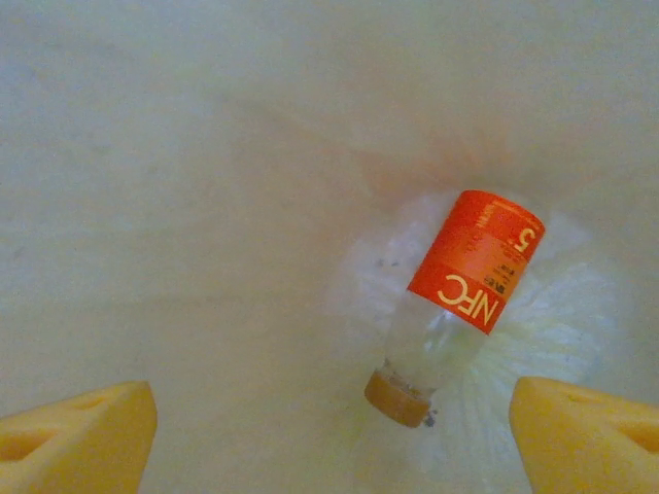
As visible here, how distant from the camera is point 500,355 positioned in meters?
0.287

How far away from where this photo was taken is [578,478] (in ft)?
0.229

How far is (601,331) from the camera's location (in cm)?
27.2

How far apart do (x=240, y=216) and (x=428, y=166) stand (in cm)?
15.5

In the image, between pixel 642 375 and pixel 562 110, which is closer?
pixel 642 375

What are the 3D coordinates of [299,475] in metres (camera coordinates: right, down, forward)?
(-0.020, 0.177, 0.312)

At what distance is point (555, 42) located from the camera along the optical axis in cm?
29.9

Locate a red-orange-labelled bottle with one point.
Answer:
(474,262)

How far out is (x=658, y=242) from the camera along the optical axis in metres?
0.270

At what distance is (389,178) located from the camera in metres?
0.321

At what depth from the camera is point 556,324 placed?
28.0cm

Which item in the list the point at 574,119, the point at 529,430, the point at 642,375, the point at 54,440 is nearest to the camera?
the point at 54,440

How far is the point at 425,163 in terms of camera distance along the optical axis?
1.036 feet

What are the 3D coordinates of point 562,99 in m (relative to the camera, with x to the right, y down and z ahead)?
(0.175, -0.110, 0.295)

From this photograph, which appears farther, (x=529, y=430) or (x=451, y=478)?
(x=451, y=478)

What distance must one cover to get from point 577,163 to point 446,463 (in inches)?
9.27

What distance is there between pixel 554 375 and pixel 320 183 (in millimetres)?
222

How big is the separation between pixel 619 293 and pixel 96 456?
1.030ft
